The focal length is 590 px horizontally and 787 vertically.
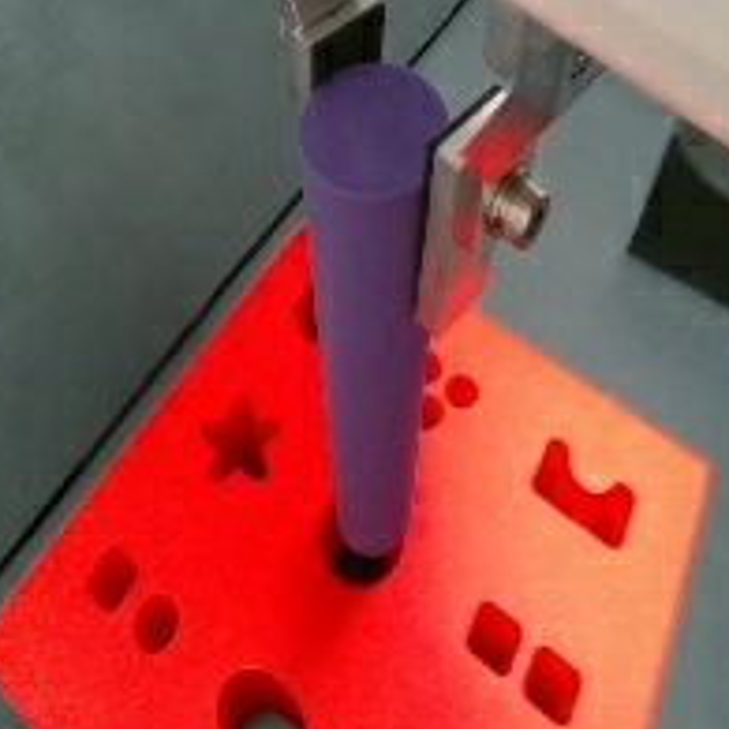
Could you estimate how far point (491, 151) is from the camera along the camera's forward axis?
0.113m

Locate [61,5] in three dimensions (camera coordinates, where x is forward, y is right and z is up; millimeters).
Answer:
(314, -166, 148)

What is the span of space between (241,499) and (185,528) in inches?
1.01

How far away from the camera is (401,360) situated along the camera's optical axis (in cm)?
16.3

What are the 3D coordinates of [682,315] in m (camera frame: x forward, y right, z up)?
(0.384, 0.207, 0.024)

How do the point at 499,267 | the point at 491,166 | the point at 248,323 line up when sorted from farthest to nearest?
1. the point at 499,267
2. the point at 248,323
3. the point at 491,166

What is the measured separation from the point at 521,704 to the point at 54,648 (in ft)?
0.599

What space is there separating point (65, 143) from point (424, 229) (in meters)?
0.262

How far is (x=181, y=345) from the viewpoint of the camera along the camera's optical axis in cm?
35.6

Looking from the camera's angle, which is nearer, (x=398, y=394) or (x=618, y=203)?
(x=398, y=394)

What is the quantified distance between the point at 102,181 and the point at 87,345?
7.1 cm

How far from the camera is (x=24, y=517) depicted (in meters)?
0.293

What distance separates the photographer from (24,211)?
299mm

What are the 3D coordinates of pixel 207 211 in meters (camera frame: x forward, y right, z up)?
(0.368, -0.100, 0.073)

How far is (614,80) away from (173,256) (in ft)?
1.269

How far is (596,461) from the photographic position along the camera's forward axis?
0.274 meters

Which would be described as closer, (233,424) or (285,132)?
(233,424)

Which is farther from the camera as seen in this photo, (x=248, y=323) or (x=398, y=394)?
(x=248, y=323)

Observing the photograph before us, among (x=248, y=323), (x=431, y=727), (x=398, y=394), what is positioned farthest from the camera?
(x=248, y=323)

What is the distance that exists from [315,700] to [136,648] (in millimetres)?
73

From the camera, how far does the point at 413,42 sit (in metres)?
0.495

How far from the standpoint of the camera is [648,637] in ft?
0.780

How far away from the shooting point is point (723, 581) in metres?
0.303
